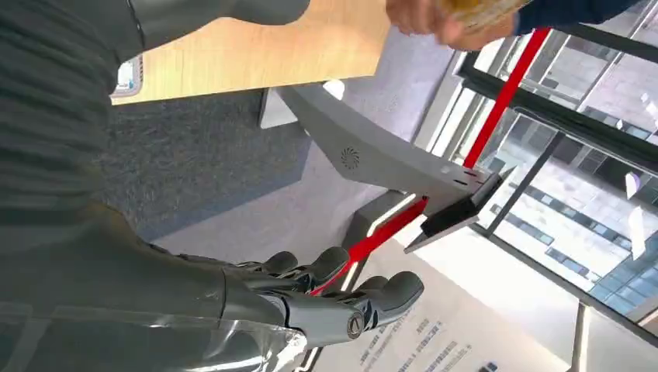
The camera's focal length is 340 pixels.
[request] camera to the grey stand at pixel 387,163 distance pls
Tell me briefly.
[reply] It's about 1.27 m away.
[request] camera to the surface at 276,152 distance pls
Tell me briefly.
[reply] It's about 1.86 m away.
[request] camera to the surface at 180,118 distance pls
Tell me briefly.
[reply] It's about 1.28 m away.
[request] camera to the surface at 560,294 distance pls
Tell me briefly.
[reply] It's about 3.11 m away.
[request] camera to the surface at 266,169 distance pls
Tell me briefly.
[reply] It's about 1.88 m away.
[request] camera to the surface at 258,239 distance pls
Tell me briefly.
[reply] It's about 2.29 m away.
[request] closer to camera: the surface at 278,223 or the surface at 534,219? Tell me briefly.
[reply] The surface at 278,223, I think.
